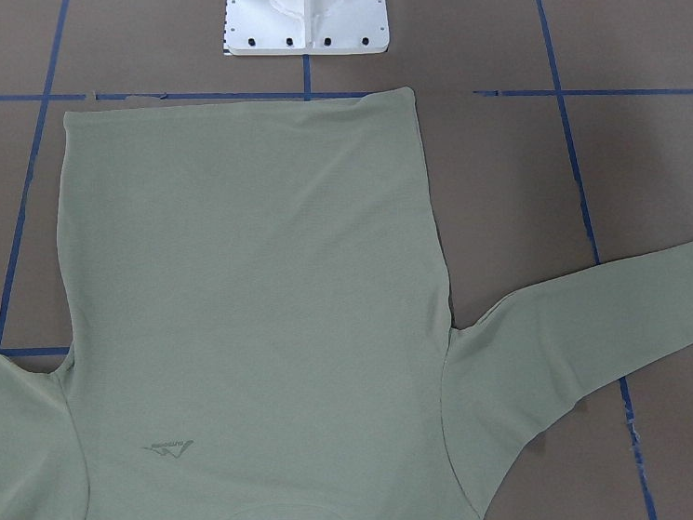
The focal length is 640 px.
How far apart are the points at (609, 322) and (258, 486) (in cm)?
50.1
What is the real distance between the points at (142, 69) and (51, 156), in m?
0.20
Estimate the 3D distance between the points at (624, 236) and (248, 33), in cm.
65.4
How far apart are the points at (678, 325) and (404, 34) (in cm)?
61.1
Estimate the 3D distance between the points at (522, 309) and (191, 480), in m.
0.47
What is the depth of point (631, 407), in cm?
81.4
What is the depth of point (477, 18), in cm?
107.6
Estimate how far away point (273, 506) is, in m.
0.75
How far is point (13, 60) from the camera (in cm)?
100.6
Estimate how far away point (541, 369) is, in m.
0.82
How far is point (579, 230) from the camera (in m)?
0.92
